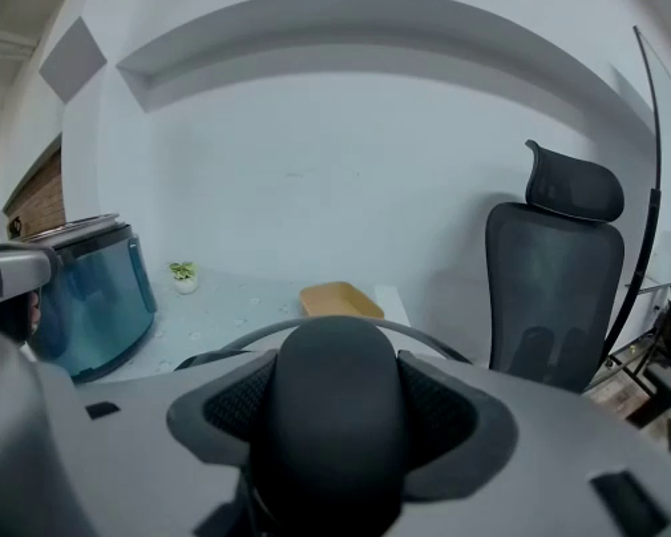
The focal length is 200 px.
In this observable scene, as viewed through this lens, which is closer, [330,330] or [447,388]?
[447,388]

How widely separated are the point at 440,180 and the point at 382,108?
247 mm

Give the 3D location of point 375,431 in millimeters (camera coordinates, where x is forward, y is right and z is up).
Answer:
(76, 17, -74)

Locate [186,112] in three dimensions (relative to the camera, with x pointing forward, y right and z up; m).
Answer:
(0.436, -0.471, 0.477)

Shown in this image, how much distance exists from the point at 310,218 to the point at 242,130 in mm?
321

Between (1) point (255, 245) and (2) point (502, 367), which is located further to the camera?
(1) point (255, 245)

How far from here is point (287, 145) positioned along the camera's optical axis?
1.546 ft

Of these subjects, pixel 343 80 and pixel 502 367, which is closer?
pixel 502 367

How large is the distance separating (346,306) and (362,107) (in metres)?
0.495

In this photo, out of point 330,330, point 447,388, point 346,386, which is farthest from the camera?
point 330,330

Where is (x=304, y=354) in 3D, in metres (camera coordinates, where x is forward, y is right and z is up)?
(0.100, -0.016, -0.045)

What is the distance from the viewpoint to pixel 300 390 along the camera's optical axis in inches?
3.50

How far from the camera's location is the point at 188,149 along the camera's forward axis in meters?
0.483

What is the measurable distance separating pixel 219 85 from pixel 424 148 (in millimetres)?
618

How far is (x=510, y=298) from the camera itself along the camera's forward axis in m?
0.328

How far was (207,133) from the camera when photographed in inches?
18.25

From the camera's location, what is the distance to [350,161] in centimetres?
47.7

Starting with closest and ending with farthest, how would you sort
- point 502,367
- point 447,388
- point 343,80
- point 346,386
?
point 447,388 → point 346,386 → point 502,367 → point 343,80

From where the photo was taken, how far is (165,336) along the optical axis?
0.983ft

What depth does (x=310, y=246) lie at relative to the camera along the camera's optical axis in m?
0.568

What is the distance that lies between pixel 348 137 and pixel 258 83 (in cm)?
30.6

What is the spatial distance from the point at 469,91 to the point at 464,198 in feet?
1.028

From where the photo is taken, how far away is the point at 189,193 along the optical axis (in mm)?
535
